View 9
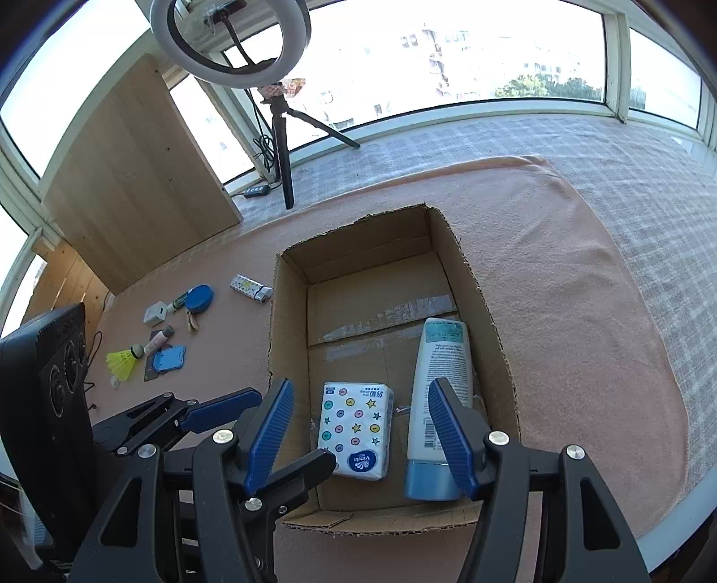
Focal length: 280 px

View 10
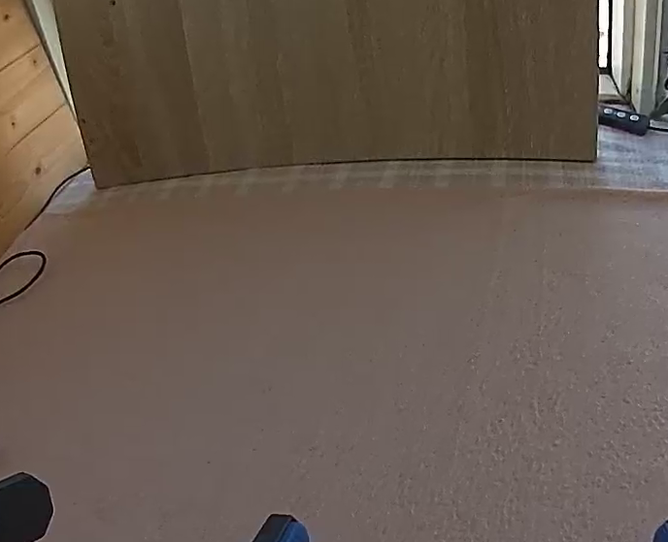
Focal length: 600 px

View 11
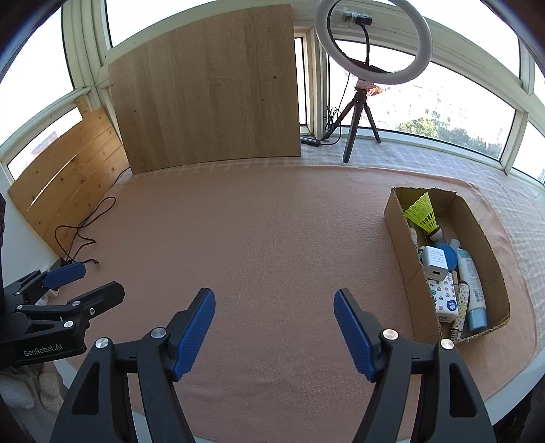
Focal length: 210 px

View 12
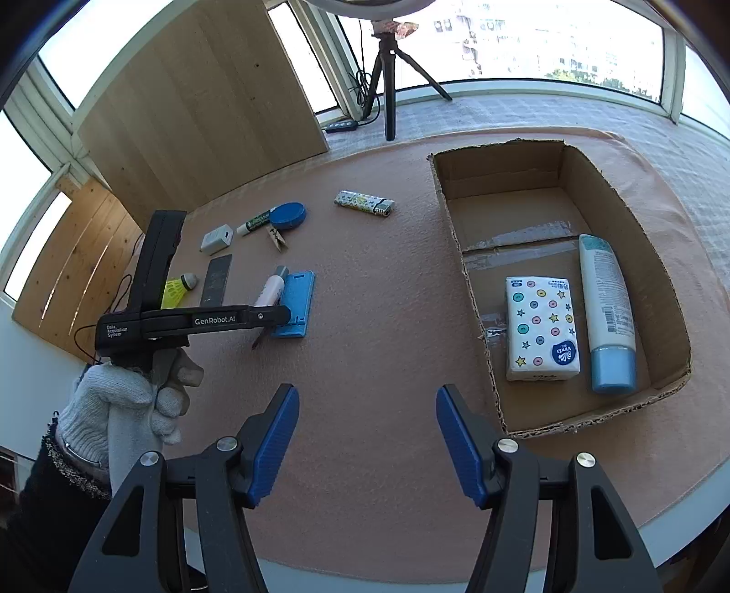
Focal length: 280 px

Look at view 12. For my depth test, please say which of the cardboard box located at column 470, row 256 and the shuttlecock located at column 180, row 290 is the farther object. The shuttlecock
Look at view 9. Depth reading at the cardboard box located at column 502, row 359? 16.4 cm
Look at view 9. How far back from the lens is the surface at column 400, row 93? 43.4 cm
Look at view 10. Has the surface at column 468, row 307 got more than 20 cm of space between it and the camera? Yes
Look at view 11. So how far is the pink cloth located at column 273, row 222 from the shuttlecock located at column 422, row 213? 25.7 cm
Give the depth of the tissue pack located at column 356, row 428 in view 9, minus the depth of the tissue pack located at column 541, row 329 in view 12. 2.8 cm
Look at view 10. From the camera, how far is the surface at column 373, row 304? 40.6 cm
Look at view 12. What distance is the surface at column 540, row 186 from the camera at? 25.7 cm
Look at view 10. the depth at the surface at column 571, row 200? 44.7 cm
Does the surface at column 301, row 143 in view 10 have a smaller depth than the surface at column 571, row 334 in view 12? No
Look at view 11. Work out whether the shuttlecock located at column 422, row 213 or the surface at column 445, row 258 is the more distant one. The shuttlecock located at column 422, row 213
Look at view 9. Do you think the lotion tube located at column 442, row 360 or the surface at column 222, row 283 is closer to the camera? The lotion tube located at column 442, row 360
